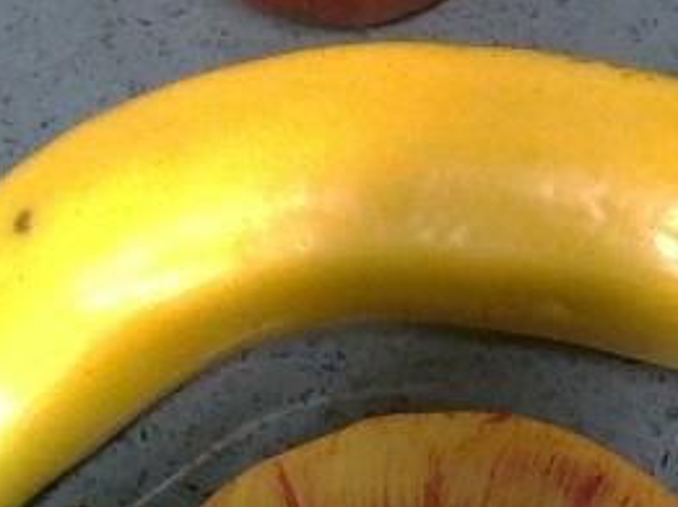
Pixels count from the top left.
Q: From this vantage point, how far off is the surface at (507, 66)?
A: The distance from the camera to the surface at (507, 66) is 14.1 cm.
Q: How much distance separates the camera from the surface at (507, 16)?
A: Looking through the camera, the surface at (507, 16) is about 18.8 cm away.
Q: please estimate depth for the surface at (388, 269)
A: From the lens, the surface at (388, 269) is about 13.9 cm away.
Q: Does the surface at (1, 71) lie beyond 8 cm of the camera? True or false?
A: True
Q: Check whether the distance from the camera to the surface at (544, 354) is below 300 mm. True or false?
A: True
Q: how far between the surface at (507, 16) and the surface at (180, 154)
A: The actual distance between the surface at (507, 16) and the surface at (180, 154) is close to 7.4 cm.
